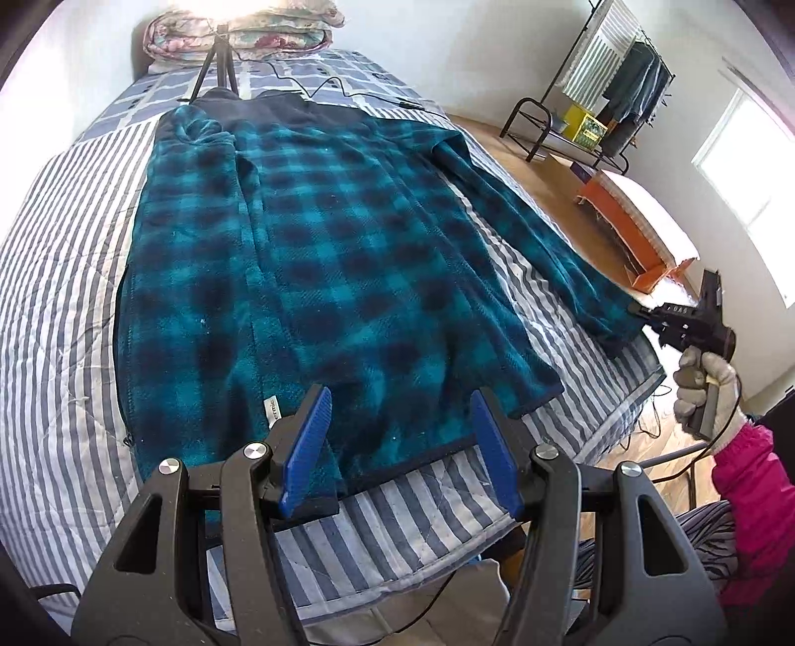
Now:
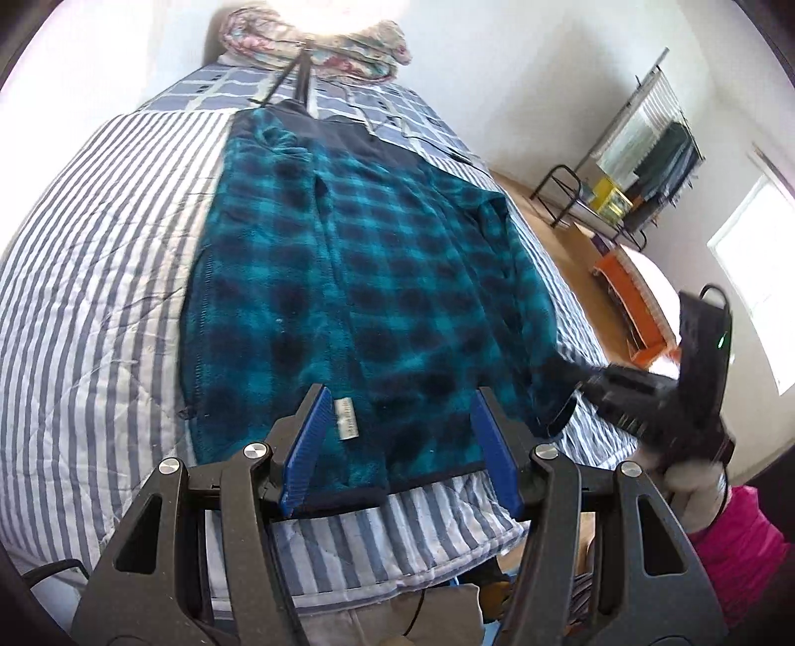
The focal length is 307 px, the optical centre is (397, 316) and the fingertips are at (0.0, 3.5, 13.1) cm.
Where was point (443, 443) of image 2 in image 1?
[410, 426]
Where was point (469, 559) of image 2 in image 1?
[462, 554]
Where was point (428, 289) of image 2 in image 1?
[375, 247]
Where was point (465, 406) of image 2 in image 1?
[432, 376]
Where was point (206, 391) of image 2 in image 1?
[139, 414]
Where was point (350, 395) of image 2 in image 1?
[277, 393]
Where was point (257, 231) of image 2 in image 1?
[178, 231]
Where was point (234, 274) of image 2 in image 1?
[155, 283]
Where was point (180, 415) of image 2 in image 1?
[126, 443]
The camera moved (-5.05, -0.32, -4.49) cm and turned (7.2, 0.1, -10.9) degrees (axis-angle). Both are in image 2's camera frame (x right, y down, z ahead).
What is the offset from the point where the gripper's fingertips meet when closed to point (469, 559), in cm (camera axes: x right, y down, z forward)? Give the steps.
In image 1: (462, 554)
Lens distortion: too large to triangulate
Estimated depth ≈ 20.0 cm
Right of the camera ≈ 6.3 cm
Down from the camera ≈ 21.3 cm
From the fingertips = (right, down, depth) − fingertips = (6.3, 21.3, 20.0) − (0.0, 3.5, 13.1) = (6.3, 17.8, 6.9) cm
Is that point where the fingertips would close? no
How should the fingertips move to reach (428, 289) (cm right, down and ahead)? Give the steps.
In image 1: (375, 247)
Lens distortion: small
With the camera's turn undone = (375, 247) rotated by (-7.2, -0.1, 10.9) degrees = (384, 284)
Parallax in x = 384 − 428 = -44 px
Pixels from centre = 384 − 397 = -13 px
Depth = (focal length × move right − pixels from centre × move ahead) / parallax = (307 × (-5.05) − (-13) × (-4.49)) / (-44) = (-1550.35 − 58.37) / (-44) = -1608.72 / (-44) = 36.6 cm
Right of the camera = (x − centre x) × depth / focal length = (428 − 397) × 36.6 / 307 = 3.7 cm
Down from the camera = (y − centre y) × depth / focal length = (289 − 316) × 36.6 / 307 = -3.2 cm
From the fingertips = (right, down, depth) − fingertips = (3.7, -3.2, 36.6) − (0.0, 3.5, 13.1) = (3.7, -6.7, 23.5) cm
Is that point where the fingertips would close? no
